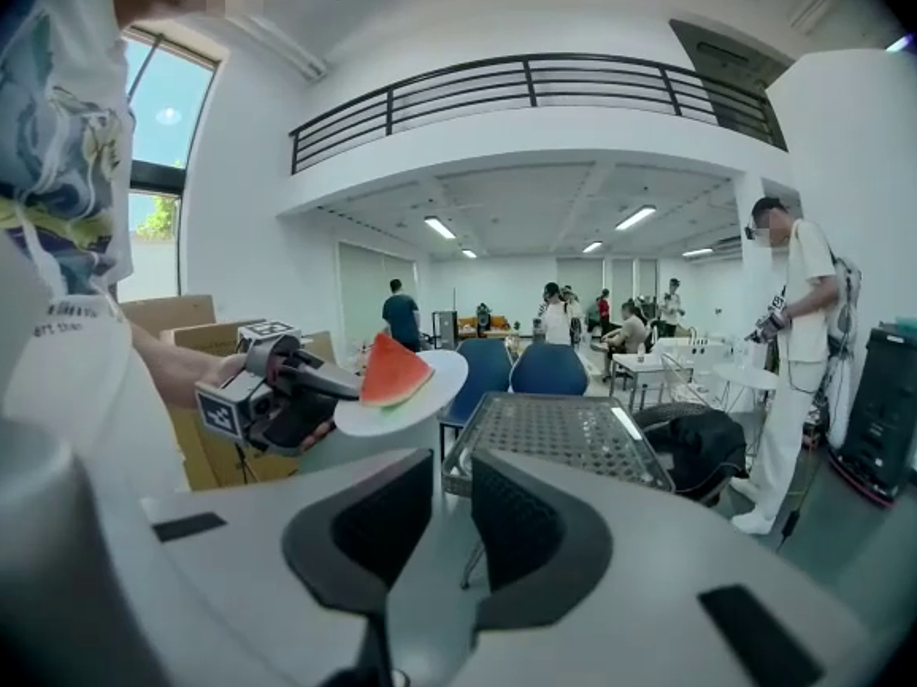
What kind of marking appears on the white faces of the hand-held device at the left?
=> The faces bear black-and-white square markers with a blocky pattern.
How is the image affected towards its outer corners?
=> It is distorted and darkened.
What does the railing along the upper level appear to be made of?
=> Dark-painted metal
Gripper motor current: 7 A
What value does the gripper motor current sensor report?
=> 7 A
will need to grip the watermelon at (394,370), how wide is it
Use a full sentence.
=> For the watermelon at (394,370), the width is 5.6 cm.
